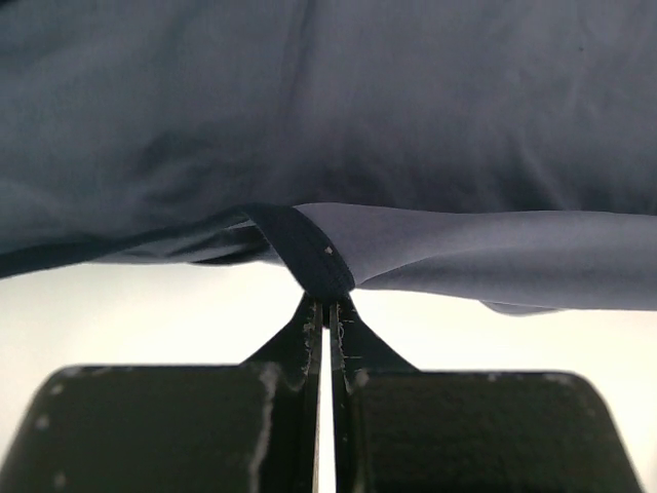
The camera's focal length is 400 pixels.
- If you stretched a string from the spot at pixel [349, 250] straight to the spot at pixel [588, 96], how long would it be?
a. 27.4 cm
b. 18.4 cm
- b
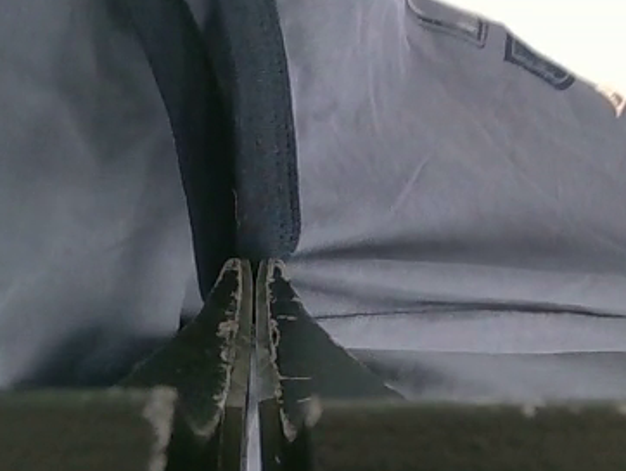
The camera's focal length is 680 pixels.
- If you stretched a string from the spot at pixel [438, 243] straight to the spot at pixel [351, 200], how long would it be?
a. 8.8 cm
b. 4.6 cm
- b
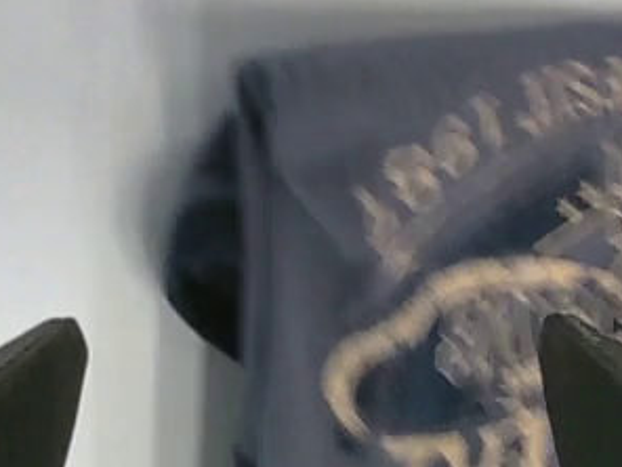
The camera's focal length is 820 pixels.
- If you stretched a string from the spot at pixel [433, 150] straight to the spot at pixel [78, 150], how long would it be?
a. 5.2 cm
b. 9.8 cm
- b
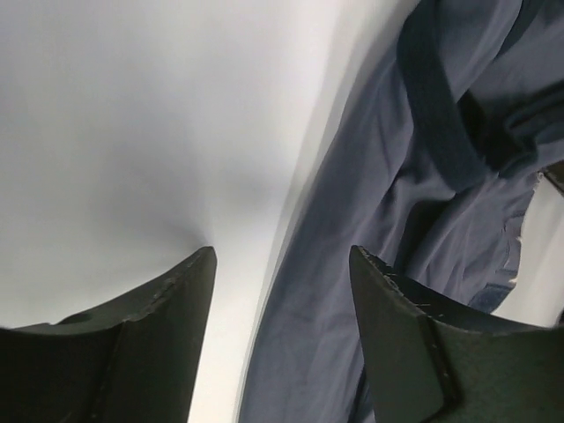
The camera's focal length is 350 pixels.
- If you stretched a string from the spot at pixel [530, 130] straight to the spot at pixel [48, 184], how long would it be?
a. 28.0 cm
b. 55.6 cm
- a
